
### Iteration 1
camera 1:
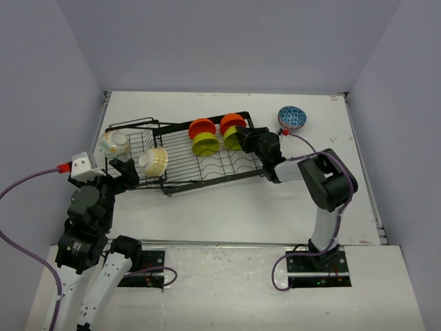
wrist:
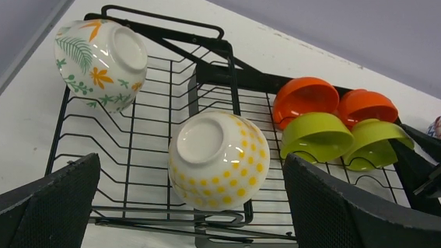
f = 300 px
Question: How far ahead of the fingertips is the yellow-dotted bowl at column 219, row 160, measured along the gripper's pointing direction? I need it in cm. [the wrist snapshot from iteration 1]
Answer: 7.8


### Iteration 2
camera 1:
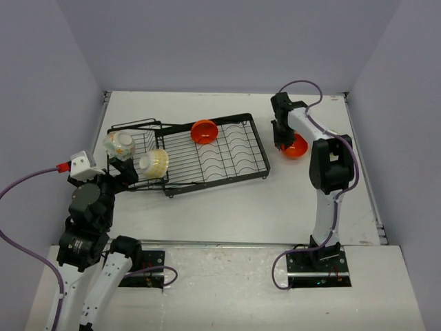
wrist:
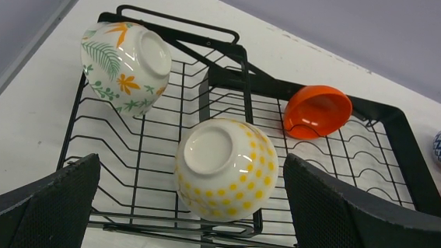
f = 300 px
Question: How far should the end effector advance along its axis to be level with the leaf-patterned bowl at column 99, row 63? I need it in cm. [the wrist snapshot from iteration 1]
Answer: 15.7

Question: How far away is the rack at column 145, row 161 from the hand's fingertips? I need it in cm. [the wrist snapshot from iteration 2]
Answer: 30.0

